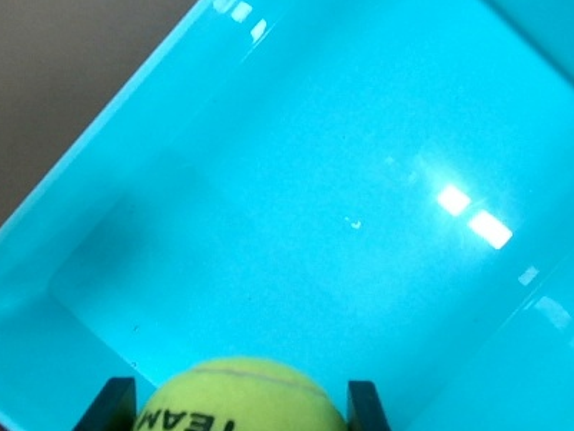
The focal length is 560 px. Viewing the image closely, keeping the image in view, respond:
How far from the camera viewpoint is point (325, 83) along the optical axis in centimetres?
32.0

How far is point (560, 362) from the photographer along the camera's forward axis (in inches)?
10.79

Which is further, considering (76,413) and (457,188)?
(457,188)

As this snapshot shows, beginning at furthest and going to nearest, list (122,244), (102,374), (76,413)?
(122,244), (102,374), (76,413)

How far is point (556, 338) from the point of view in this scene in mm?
290

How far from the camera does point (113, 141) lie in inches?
9.66

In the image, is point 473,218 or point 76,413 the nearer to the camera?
point 76,413

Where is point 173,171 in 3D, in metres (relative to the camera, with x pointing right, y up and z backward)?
(-0.066, 0.026, -0.323)

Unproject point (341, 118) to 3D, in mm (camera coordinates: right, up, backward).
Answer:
(32, 57, -322)

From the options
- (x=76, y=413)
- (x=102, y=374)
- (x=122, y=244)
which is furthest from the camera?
(x=122, y=244)

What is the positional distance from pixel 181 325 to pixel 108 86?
0.146 metres

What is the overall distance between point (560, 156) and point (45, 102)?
0.997ft

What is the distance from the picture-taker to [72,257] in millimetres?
325

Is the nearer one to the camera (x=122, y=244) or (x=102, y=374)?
(x=102, y=374)

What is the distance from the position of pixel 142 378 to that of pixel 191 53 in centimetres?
19.5

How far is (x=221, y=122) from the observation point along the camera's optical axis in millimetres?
321

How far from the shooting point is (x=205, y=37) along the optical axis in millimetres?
242

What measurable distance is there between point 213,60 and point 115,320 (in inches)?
6.43

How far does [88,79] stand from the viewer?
317 mm

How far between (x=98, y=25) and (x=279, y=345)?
21.5cm

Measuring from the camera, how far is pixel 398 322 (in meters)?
0.334

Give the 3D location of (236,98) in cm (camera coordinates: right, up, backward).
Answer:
(-2.9, 6.8, -32.0)
